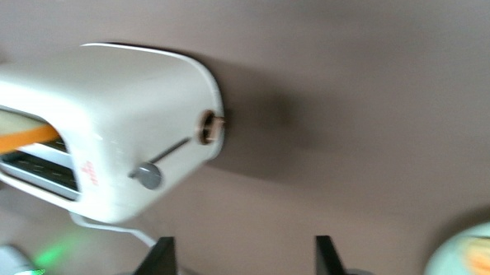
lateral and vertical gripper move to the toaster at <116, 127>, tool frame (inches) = left 4.3; up 1.7
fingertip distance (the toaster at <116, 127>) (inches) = 6.1
